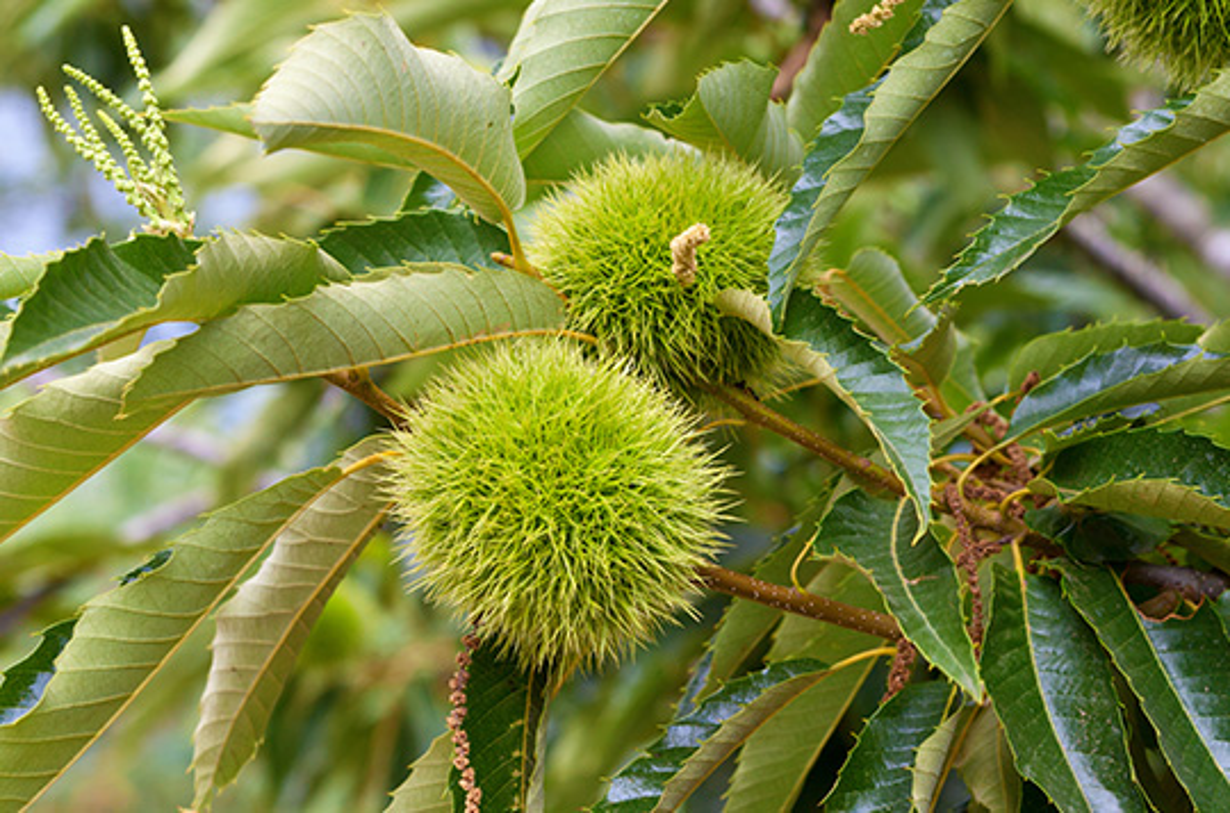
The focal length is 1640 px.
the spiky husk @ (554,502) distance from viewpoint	33.6 cm
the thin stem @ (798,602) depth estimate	37.1 cm
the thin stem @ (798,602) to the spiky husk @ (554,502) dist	6.9 cm
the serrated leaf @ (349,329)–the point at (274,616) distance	7.6 cm
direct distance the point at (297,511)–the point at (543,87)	11.0 cm
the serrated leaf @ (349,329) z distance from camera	32.8 cm
